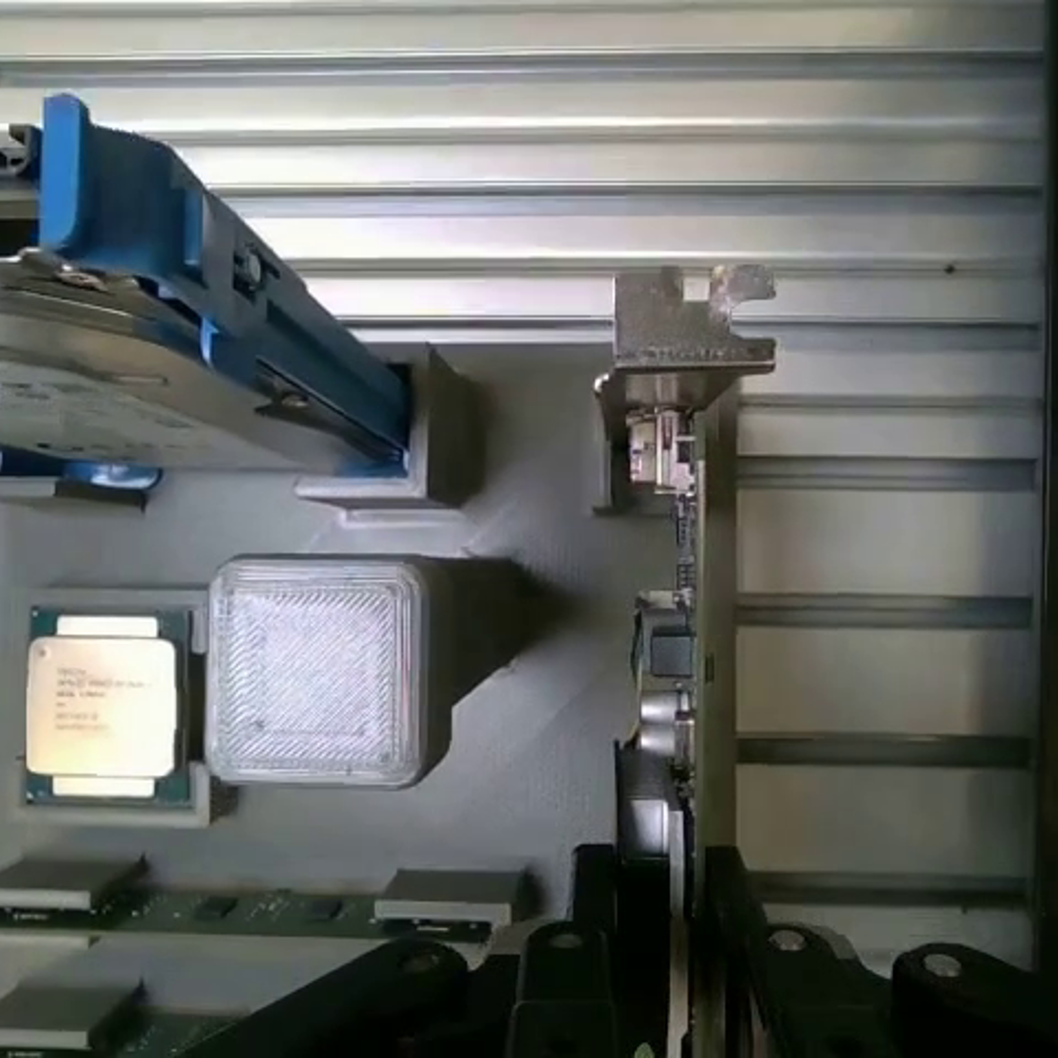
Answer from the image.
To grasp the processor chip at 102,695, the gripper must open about 4 centimeters.
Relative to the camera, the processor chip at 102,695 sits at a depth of 22 centimeters.
